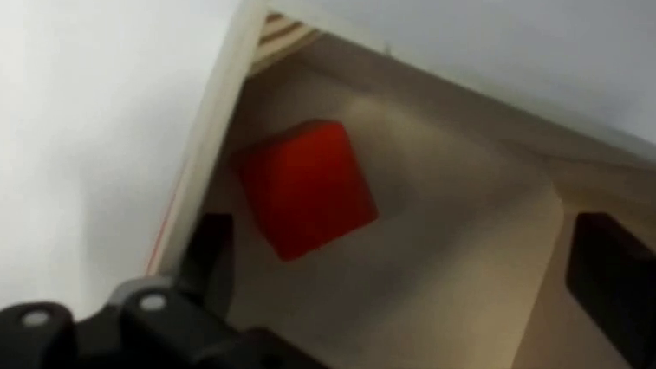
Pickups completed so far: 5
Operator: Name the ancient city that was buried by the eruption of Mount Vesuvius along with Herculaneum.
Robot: Pompeii
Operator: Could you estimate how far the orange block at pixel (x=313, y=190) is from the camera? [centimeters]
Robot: 18.2 centimeters.
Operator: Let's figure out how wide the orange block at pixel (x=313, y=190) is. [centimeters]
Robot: 3.4 centimeters.
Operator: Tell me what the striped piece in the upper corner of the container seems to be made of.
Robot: Layered wood
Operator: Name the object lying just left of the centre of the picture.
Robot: A red block
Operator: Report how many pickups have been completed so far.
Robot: 5 pickups have been completed so far.
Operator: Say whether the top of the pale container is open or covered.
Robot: Open
